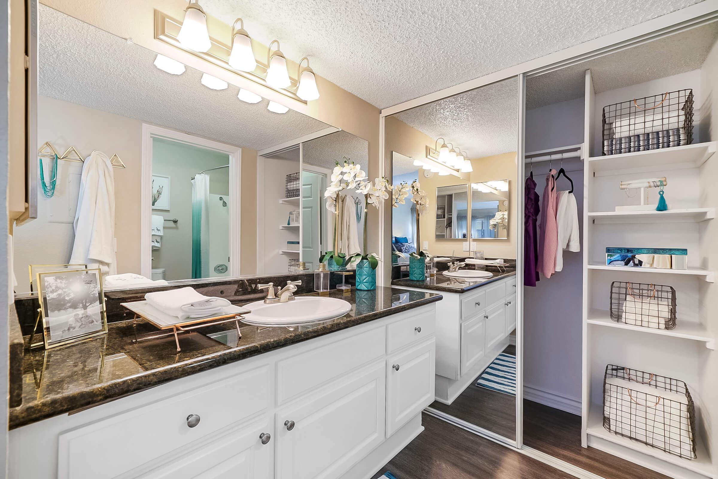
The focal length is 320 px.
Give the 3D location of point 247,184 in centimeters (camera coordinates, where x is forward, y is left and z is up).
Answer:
(173, 60, 30)

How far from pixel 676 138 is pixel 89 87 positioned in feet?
8.90

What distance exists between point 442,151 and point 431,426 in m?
1.95

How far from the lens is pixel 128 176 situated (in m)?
1.31

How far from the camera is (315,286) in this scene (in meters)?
2.04

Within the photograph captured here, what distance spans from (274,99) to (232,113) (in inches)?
10.5

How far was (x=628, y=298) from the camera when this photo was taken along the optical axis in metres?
1.95

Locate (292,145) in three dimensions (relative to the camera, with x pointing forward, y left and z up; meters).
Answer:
(1.95, 0.41, 0.57)

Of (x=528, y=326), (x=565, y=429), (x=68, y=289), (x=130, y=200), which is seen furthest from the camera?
(x=528, y=326)

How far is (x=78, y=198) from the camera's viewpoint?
117 cm

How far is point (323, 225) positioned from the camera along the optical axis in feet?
7.13

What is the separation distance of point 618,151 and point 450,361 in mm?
1646

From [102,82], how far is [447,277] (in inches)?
91.4

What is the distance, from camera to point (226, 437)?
3.19 ft

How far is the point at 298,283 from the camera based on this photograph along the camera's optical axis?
185cm

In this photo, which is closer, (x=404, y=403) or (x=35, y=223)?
(x=35, y=223)

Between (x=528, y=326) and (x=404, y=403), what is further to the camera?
(x=528, y=326)

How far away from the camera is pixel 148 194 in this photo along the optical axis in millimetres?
1367

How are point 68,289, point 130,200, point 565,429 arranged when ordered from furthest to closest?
point 565,429 > point 130,200 > point 68,289

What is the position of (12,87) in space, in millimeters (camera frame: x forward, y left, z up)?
(536, 579, 254)

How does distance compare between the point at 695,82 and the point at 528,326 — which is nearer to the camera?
the point at 695,82

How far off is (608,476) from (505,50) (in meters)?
2.34

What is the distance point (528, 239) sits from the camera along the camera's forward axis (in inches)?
84.7
